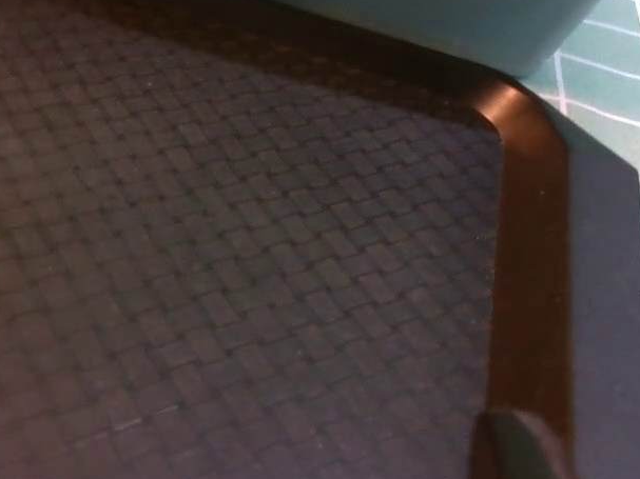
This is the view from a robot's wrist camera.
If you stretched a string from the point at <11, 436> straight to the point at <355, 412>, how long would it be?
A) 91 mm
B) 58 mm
A
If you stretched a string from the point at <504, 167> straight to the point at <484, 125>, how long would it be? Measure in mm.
26 mm.
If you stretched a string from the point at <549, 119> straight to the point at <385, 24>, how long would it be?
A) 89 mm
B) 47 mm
A
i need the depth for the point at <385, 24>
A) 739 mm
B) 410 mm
B
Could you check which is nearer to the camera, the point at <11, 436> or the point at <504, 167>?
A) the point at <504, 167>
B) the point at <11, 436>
B
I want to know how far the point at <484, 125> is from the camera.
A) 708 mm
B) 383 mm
B
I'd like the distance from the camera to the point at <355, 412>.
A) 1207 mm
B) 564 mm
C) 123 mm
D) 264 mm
D
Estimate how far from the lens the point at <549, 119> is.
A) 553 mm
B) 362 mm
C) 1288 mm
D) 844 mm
B
